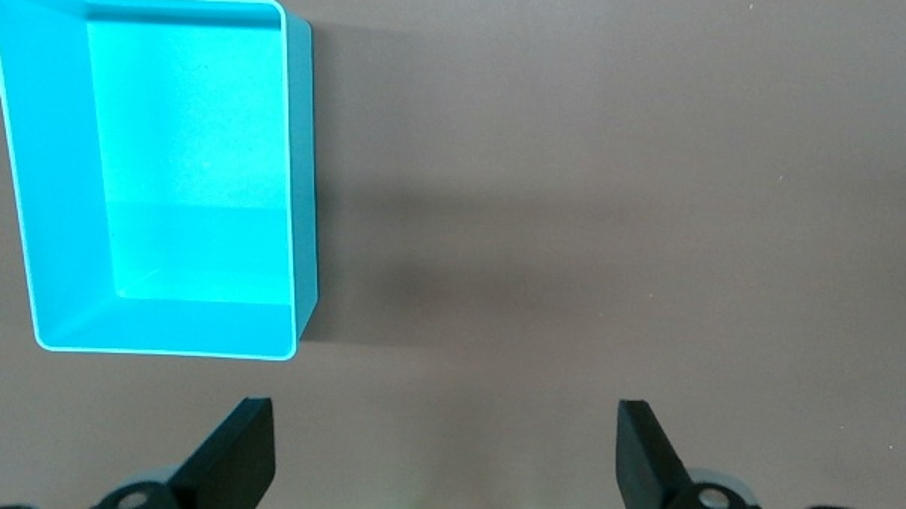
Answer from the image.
measured depth of the bin at (x=301, y=170) - 54.3 cm
L/R of the bin at (x=301, y=170) w.r.t. gripper - left
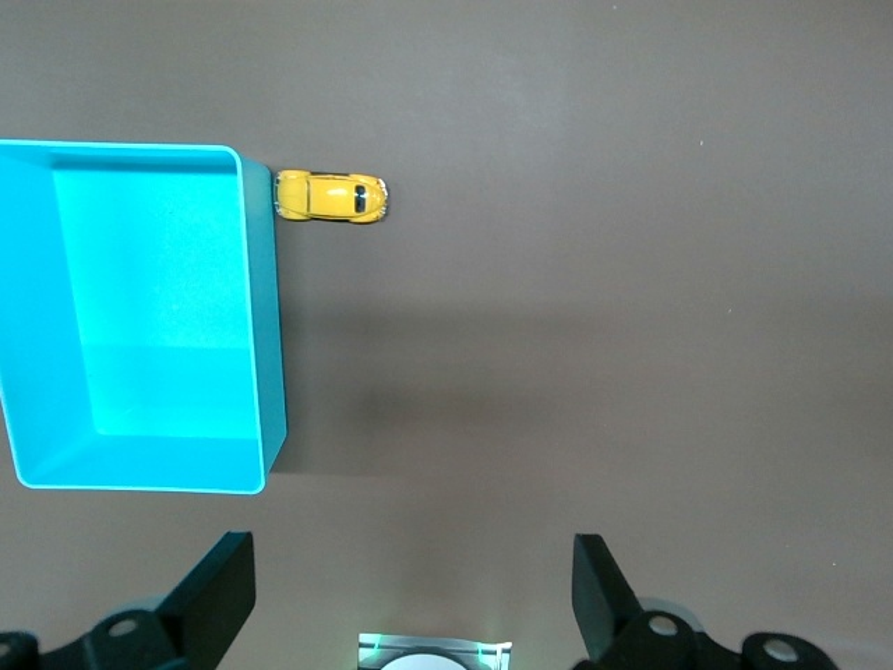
measured depth of the bin at (x=267, y=320) - 53.2 cm
L/R of the car at (x=331, y=196) w.r.t. gripper - left
